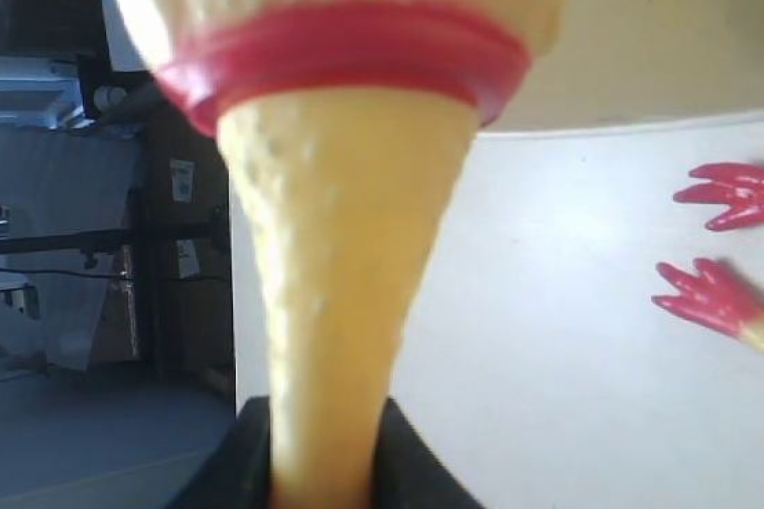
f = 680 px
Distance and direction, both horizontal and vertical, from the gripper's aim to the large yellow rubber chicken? 3 mm to the right and 64 mm up
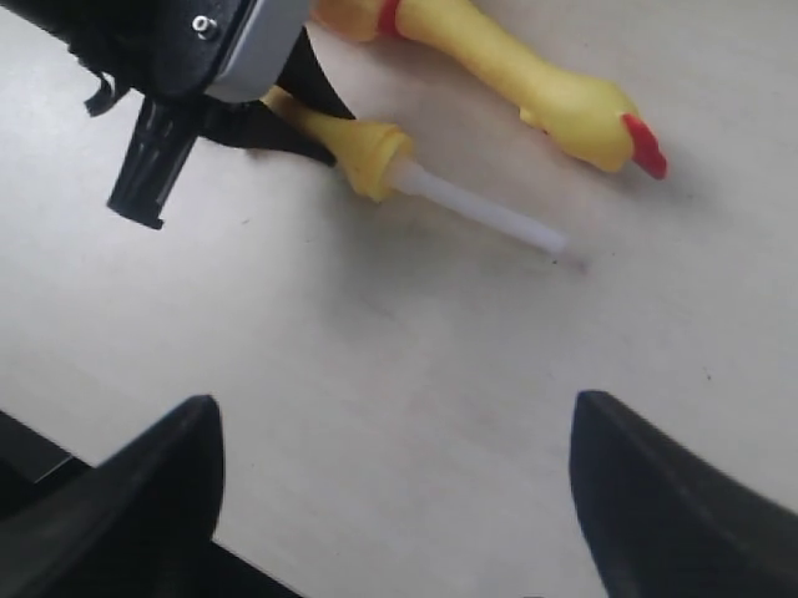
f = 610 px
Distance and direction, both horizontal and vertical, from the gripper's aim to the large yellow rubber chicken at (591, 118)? 92 mm to the right and 40 mm up
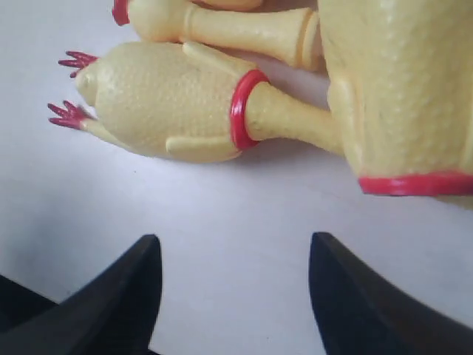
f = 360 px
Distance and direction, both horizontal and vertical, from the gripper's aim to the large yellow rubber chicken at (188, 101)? 28 mm to the left and 28 mm up
